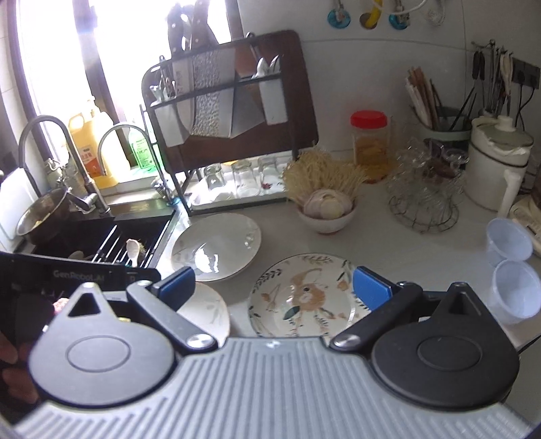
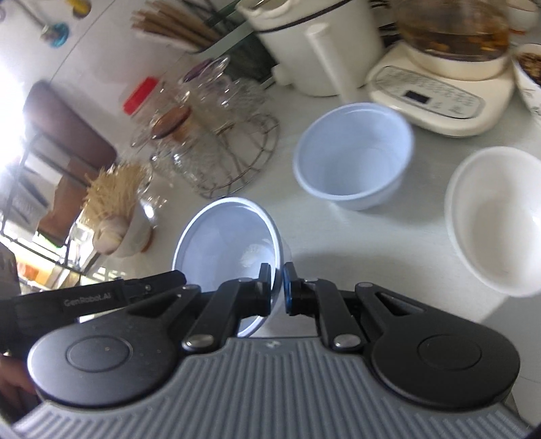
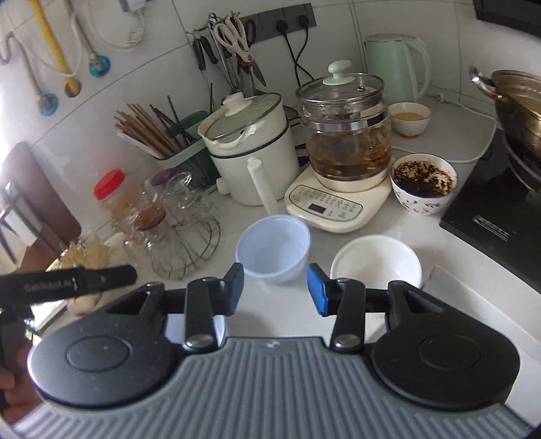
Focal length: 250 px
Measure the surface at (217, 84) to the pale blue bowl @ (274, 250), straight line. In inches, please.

17.2 inches

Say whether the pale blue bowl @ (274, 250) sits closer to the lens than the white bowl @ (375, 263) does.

No

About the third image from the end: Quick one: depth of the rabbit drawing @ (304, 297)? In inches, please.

14.8 inches

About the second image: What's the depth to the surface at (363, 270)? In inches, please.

8.3 inches

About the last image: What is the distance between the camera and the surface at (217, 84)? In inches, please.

22.5 inches

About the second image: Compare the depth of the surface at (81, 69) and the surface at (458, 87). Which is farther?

The surface at (81, 69)

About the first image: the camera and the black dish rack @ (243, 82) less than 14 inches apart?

No

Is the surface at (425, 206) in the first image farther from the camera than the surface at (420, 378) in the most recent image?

Yes

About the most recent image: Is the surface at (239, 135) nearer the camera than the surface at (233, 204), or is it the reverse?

The surface at (239, 135)

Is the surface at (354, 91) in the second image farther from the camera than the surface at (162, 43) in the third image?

No

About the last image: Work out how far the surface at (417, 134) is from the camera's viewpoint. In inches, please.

20.8 inches

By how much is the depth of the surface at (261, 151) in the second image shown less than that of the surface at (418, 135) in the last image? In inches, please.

7.5 inches

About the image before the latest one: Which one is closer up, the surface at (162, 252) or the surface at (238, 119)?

The surface at (238, 119)

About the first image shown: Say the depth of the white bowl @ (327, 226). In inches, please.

17.3 inches

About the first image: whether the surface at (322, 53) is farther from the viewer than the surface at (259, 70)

Yes

